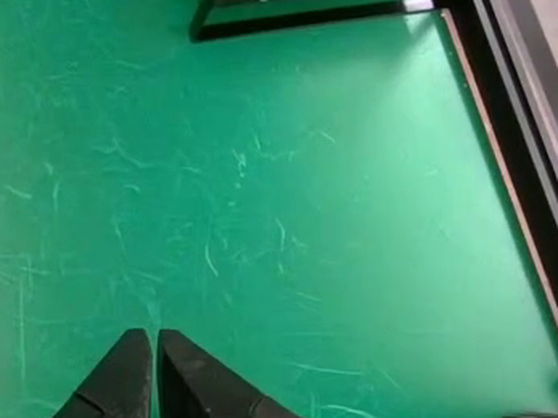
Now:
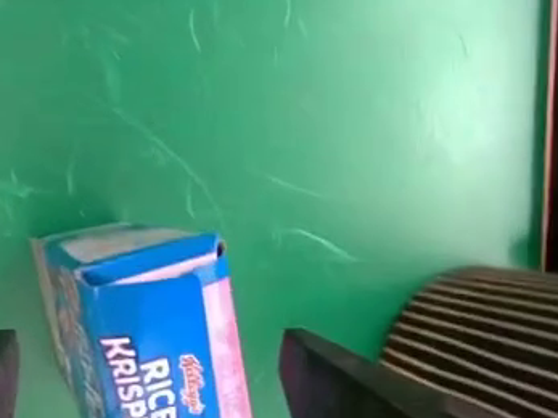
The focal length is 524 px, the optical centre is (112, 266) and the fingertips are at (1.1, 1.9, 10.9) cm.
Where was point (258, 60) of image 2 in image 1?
[266, 273]
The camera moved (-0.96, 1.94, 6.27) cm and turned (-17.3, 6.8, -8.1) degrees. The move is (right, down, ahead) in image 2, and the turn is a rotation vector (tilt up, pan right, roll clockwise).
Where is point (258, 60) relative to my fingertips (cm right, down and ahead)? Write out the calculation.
Same point in image 1: (266, 273)
Lens distortion: small
Corrected for the turn = (266, 273) rotated by (17.3, -6.8, 8.1) degrees = (213, 131)
Shift in y = 131 - 60 = 71 px
Pixels from centre = 131 - 266 = -135 px
Depth = (focal length * move down - pixels from centre * move ahead) / shift = (524 * 1.94 - (-135) * 6.27) / 71 = (1016.56 - (-846.45)) / 71 = 1863.01 / 71 = 26.2 cm
Right of the camera = (x - centre x) * depth / focal length = (258 - 112) * 26.2 / 524 = 7.3 cm
Down from the camera = (y - centre y) * depth / focal length = (60 - 266) * 26.2 / 524 = -10.3 cm
Offset = (right, down, depth) - fingertips = (7.3, -10.3, 26.2) - (1.1, 1.9, 10.9) = (6.2, -12.2, 15.3) cm
Between the fingers? no
